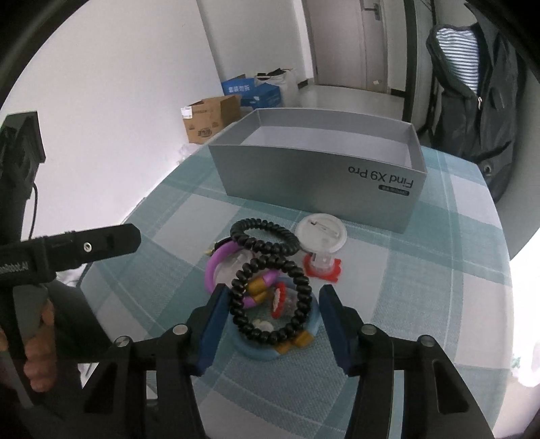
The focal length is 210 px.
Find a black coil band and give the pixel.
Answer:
(263, 236)

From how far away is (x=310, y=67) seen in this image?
5.799 ft

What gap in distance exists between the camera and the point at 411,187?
117 millimetres

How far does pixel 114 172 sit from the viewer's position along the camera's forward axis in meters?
0.700

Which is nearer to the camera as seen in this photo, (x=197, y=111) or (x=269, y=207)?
(x=269, y=207)

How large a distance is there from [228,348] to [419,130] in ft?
4.626

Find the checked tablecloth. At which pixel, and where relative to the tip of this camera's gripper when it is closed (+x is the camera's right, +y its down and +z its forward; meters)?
(422, 287), offset (0.105, 0.002, -0.009)

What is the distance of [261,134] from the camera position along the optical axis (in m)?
0.239

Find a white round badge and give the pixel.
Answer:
(321, 233)

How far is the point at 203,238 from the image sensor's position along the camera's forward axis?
0.605ft

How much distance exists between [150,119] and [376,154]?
1.011 meters

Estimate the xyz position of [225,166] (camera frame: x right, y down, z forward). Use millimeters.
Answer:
(-46, -63, 182)

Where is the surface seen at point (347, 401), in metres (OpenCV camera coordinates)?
(0.041, 0.097, 0.086)

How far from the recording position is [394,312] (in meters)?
0.115

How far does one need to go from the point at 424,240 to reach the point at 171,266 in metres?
0.221

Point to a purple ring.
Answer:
[216, 263]

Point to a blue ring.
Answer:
[314, 324]

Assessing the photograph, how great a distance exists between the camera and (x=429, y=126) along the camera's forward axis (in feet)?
3.149

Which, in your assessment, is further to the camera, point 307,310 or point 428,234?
point 428,234

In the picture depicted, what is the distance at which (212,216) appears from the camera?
0.201 meters

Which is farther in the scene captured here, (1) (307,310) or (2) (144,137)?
(2) (144,137)

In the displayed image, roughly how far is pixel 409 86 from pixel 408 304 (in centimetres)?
93.0

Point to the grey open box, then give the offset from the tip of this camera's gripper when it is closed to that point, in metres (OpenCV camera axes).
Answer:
(321, 179), offset (0.033, -0.077, 0.020)
